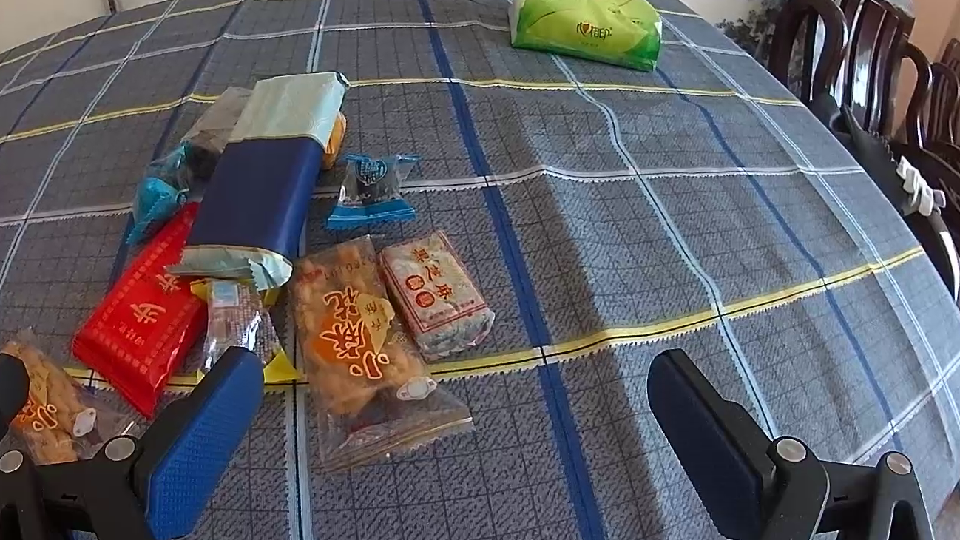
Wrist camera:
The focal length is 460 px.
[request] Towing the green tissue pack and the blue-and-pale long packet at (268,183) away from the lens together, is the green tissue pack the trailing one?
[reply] no
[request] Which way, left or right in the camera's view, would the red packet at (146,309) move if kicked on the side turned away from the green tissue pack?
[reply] right
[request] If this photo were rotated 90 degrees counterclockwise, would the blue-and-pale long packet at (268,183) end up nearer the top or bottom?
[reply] bottom
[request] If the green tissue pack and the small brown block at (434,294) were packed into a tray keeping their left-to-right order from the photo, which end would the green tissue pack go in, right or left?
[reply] right
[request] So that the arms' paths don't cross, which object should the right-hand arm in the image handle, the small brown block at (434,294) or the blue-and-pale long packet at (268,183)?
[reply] the small brown block
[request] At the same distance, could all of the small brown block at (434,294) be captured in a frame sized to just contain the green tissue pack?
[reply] yes
